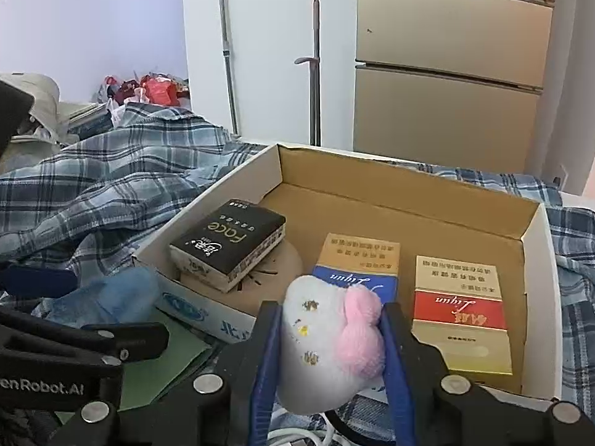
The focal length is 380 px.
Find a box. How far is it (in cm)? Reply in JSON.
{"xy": [349, 261], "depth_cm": 24.4}
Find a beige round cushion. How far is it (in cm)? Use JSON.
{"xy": [266, 283], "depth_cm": 22.6}
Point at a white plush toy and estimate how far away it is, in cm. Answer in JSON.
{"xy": [332, 338], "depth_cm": 10.6}
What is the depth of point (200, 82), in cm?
171.5
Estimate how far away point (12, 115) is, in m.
0.092
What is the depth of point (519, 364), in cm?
19.2
